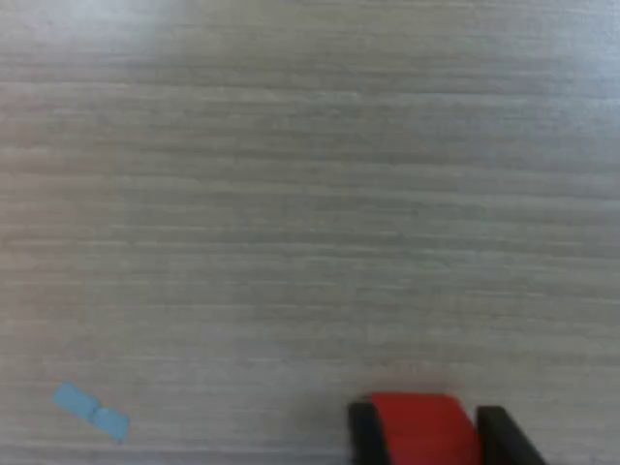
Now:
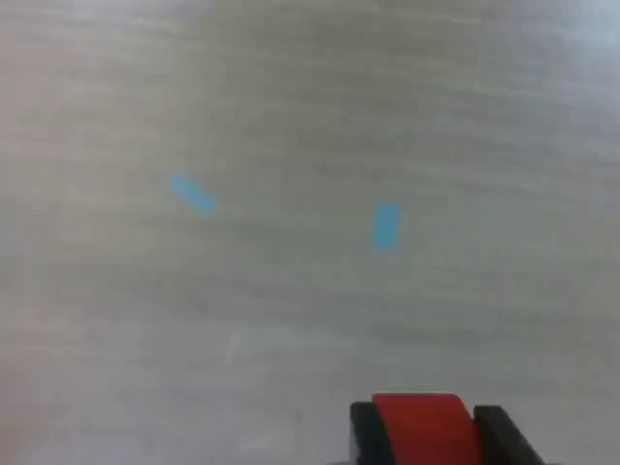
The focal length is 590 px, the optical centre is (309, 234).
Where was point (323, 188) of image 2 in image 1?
[302, 376]
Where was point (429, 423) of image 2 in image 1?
moved
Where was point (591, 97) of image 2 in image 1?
out of view
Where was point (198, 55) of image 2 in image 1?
[83, 197]
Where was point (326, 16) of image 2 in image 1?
[279, 121]
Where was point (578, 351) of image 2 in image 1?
out of view
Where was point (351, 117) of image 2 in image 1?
[334, 266]
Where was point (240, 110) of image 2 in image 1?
[159, 272]
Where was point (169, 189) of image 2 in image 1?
[59, 401]
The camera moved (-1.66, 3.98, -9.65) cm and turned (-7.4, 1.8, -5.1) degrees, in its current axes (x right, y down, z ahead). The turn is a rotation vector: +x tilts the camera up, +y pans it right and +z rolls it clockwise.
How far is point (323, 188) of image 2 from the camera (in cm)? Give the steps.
Same point in image 1: (302, 376)
Lens distortion: small
With the camera's turn undone = (302, 376) rotated by (7.4, -1.8, 5.1) degrees = (275, 296)
Shift in y = 296 - 188 = 108 px
Pixels from centre = 296 - 234 = 62 px
Depth = (focal length × move down - pixels from centre × move ahead) / shift = (590 × 3.98 - 62 × (-9.65)) / 108 = (2348.2 - (-598.3)) / 108 = 2946.5 / 108 = 27.3 cm
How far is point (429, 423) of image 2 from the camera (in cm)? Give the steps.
Same point in image 1: it moved, so can't triangulate
Depth ≈ 14.8 cm
